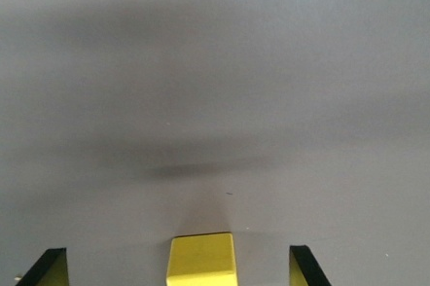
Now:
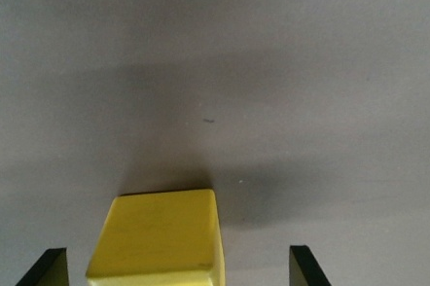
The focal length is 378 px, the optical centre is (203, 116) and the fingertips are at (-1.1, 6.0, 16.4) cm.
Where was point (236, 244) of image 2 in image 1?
[245, 267]
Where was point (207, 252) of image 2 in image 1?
[230, 264]
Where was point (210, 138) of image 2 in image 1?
[229, 203]
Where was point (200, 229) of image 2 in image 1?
[225, 252]
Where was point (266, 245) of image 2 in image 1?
[263, 268]
